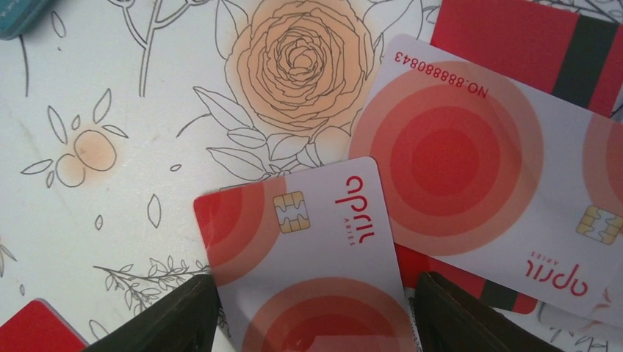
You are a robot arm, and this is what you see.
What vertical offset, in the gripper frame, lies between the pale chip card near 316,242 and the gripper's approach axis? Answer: up by 1.4 cm
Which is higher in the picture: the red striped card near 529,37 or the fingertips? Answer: the red striped card near 529,37
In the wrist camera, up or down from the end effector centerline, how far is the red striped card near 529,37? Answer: up by 7.0 cm
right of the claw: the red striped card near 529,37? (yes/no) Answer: yes
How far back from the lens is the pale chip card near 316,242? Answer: 9.4 cm
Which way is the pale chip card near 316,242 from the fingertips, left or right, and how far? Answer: left by 0.1 cm
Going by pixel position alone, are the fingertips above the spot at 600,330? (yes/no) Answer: yes
